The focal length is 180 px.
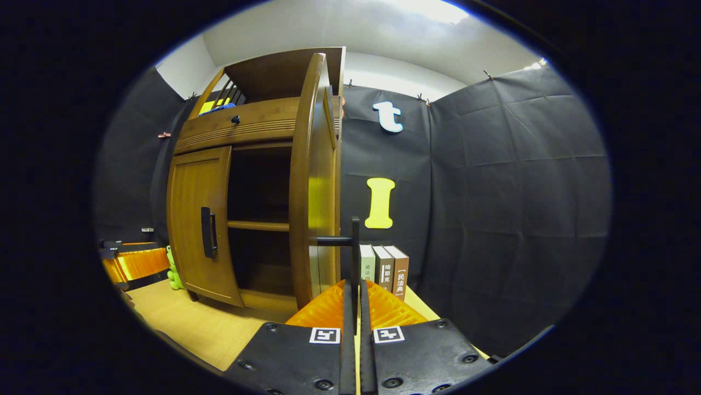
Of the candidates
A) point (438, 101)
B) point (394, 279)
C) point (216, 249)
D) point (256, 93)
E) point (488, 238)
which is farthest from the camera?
point (438, 101)

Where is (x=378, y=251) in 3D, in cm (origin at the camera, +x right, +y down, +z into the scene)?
(7.9, 16.8, 49.9)

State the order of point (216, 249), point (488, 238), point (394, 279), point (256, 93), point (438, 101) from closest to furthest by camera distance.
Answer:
point (216, 249) → point (394, 279) → point (488, 238) → point (256, 93) → point (438, 101)

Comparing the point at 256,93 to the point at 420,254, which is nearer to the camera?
the point at 256,93

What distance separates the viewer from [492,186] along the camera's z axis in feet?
2.162

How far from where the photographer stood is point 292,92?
78.2 cm

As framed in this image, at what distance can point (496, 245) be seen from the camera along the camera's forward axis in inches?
23.59

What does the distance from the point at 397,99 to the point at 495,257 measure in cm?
132.2

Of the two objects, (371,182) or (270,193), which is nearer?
(270,193)

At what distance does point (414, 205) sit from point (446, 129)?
2.040 ft

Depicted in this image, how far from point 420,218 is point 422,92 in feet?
4.054

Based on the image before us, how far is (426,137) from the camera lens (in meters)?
1.079

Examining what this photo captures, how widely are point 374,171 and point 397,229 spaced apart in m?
0.419

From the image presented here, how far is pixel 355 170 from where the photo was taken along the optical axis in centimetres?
100.6

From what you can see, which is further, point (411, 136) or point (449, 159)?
point (411, 136)

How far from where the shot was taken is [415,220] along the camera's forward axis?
105.3cm

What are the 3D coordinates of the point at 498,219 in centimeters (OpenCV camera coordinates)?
(69.5, 9.3, 61.5)

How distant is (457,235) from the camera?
0.847 m

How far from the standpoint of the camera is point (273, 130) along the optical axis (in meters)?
0.371

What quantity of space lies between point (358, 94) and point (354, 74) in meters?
0.375

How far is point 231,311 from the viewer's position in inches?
15.17

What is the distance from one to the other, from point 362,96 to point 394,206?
0.893 metres

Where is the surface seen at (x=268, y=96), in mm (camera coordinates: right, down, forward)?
(-491, -703, 768)
